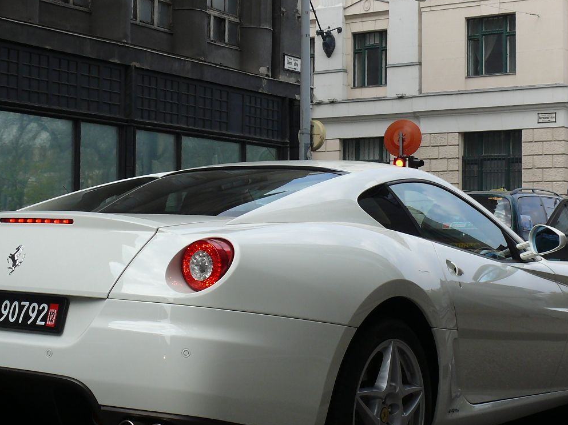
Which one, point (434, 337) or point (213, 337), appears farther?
point (434, 337)

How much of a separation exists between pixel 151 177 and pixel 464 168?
33.1 metres

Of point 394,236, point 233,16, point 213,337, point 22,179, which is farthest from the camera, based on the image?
point 233,16

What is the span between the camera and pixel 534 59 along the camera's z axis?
35.7m

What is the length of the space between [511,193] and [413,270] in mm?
13958

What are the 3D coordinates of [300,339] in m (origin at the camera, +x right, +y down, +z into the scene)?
(0.05, 0.43, 3.65)

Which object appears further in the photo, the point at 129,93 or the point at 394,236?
the point at 129,93

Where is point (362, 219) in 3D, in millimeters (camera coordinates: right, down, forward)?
(320, 29, 4362)

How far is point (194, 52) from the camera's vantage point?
19.7 metres

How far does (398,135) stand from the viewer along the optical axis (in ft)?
57.0

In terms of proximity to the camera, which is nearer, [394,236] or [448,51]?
[394,236]

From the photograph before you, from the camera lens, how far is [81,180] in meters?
17.8

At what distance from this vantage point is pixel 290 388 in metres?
3.61

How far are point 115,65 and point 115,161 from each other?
1.64 m

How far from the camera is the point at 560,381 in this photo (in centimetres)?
567

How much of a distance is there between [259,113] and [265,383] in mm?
18081

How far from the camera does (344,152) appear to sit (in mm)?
40150

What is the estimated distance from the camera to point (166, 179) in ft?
15.8

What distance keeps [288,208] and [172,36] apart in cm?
1608

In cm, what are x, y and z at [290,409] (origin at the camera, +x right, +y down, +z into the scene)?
(2, 66, 360)

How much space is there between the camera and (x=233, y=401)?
3463mm

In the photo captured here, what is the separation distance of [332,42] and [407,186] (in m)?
35.4

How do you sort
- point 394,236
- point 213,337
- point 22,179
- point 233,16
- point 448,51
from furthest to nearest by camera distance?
1. point 448,51
2. point 233,16
3. point 22,179
4. point 394,236
5. point 213,337
